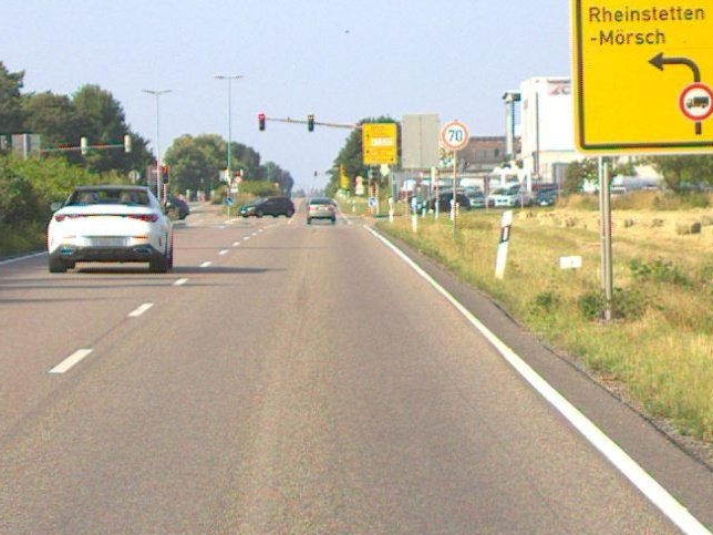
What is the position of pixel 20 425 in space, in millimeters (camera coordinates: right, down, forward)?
(-1986, 929, 22410)

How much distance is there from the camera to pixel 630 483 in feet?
60.4

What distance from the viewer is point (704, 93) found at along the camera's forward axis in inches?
1435

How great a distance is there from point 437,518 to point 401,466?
2.85 m

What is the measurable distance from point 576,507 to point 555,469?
2012 mm

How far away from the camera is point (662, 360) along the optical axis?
29.4 metres

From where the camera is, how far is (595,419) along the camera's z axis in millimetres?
23230

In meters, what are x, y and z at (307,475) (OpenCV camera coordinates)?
(-0.24, 1.03, 18.96)

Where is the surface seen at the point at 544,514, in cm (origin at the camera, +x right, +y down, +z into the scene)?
(84, 109, 1690)

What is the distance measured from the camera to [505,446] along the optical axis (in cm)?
2075

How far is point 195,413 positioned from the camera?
23.9 meters

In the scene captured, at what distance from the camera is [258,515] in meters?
16.8

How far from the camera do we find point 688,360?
29.6m

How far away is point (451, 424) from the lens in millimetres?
22700
